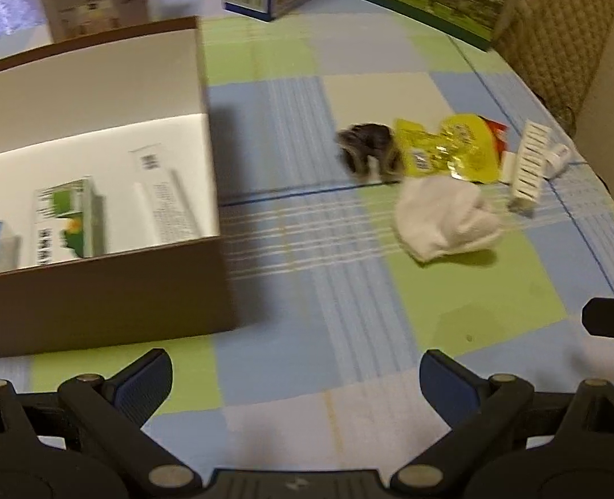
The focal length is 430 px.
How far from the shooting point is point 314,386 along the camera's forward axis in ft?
0.925

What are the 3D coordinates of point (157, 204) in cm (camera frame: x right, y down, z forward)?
(-11.4, -3.5, 31.0)

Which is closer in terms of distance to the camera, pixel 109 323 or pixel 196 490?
pixel 196 490

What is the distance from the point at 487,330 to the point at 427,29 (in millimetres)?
477

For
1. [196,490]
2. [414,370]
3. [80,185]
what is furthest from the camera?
[80,185]

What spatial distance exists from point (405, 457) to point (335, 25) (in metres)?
0.544

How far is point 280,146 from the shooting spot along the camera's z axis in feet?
1.335

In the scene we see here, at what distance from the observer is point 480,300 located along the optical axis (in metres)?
0.327

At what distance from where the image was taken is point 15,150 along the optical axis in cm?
38.1

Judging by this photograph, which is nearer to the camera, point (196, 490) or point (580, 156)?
point (196, 490)

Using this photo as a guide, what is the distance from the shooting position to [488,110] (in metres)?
0.468

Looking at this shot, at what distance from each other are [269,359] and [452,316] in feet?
0.477

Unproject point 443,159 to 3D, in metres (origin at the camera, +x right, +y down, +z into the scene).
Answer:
(0.136, -0.089, 0.401)

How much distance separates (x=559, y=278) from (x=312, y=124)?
28.8 cm

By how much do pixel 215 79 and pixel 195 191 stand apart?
0.177 m

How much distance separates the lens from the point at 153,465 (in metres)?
0.061

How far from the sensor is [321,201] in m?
0.374

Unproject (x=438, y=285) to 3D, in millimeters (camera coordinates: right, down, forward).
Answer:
(107, 29, 333)

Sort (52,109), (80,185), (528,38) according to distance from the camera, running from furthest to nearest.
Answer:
1. (528,38)
2. (52,109)
3. (80,185)

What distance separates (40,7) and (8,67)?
5.23 inches

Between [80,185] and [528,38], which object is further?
[528,38]

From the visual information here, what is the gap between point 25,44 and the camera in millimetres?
511

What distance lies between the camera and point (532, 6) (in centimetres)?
64.0
